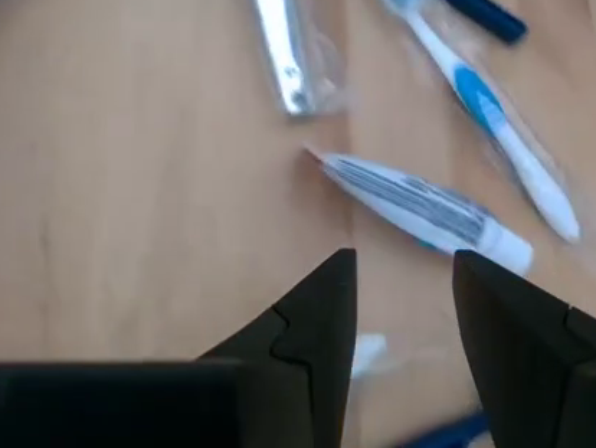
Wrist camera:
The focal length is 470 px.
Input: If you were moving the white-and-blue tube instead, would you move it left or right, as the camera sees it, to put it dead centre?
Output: Left
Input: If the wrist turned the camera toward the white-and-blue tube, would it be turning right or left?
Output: Right
